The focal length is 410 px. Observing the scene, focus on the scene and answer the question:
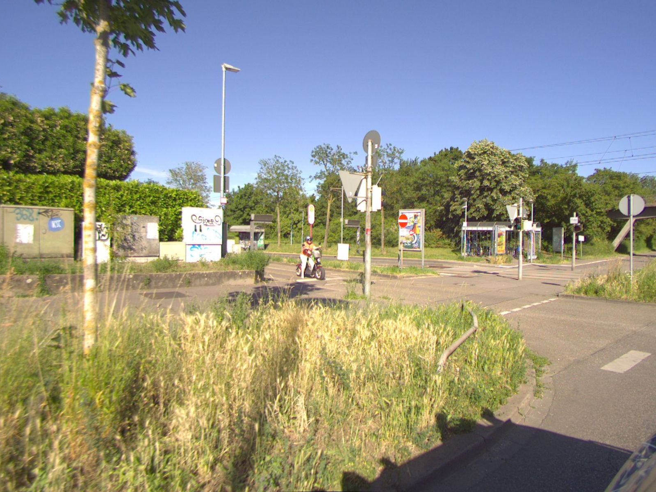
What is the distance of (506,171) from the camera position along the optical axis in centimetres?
3594

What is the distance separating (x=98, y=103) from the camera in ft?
9.32

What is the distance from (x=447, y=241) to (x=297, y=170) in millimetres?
18122

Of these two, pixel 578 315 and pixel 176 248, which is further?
pixel 176 248

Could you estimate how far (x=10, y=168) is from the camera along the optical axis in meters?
10.8

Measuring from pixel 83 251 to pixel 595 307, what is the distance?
12826mm

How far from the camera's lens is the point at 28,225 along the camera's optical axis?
369 inches

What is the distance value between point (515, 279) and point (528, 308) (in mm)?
8424

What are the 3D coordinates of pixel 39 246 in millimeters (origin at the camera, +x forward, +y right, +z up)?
(9533, -6735, -10)

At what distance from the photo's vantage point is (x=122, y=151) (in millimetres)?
12432

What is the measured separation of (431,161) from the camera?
152 feet

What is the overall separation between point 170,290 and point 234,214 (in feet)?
235

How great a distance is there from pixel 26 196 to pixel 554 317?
1220 cm

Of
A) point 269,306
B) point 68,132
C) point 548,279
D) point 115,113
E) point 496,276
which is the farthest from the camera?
point 496,276

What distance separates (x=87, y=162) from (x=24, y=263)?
14.1 ft

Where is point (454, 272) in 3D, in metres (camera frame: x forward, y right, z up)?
(20.57, 6.41, -1.28)

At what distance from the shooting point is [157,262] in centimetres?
997

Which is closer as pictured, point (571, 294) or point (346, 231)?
point (571, 294)

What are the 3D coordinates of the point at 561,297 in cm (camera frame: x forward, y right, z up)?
(1156, 666, -140)

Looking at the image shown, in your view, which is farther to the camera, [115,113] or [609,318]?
[609,318]

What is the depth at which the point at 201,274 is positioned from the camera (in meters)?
10.5

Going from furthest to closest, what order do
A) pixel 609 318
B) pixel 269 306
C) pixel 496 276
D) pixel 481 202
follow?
pixel 481 202, pixel 496 276, pixel 609 318, pixel 269 306

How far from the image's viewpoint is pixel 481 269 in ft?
76.9
